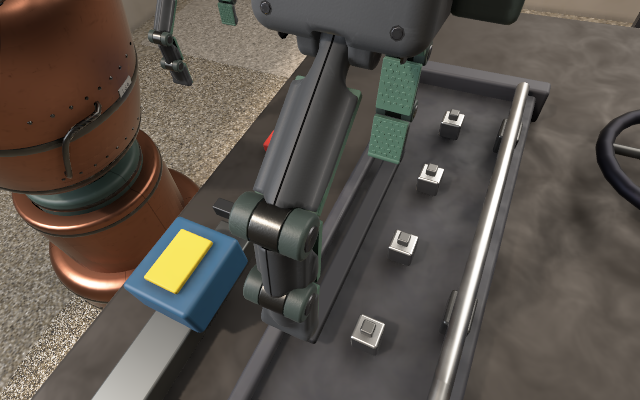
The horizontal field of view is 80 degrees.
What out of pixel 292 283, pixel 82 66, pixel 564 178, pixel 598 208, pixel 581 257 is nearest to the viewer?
pixel 292 283

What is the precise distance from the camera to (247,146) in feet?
1.900

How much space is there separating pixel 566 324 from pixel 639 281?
3.92 inches

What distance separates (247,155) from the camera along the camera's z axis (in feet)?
1.863

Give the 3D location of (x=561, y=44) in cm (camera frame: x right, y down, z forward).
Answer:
(41.6, -26.8, 65.5)

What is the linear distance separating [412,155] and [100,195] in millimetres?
801

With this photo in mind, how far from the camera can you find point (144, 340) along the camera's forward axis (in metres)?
0.383

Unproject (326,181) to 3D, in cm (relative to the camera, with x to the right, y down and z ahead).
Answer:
(0.2, -0.6, 12.1)

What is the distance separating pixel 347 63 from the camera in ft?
0.409

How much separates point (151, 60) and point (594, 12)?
2.462m

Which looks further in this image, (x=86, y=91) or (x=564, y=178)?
(x=86, y=91)

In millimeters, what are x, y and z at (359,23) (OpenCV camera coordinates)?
(11, -50, 108)

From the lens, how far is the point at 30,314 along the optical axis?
1.327 meters

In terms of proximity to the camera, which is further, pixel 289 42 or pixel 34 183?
pixel 289 42

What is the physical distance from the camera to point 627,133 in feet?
1.721

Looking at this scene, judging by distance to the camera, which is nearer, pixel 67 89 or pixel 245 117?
pixel 67 89

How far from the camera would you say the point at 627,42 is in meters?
0.641

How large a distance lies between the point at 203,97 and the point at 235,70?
0.254 meters

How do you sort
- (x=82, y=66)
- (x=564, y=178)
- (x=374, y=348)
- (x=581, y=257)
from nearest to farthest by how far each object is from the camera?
(x=374, y=348), (x=581, y=257), (x=564, y=178), (x=82, y=66)

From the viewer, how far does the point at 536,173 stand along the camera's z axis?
19.65 inches

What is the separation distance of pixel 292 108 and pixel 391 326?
11.78 inches

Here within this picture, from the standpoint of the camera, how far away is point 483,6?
120mm

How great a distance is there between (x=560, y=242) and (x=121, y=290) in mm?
518
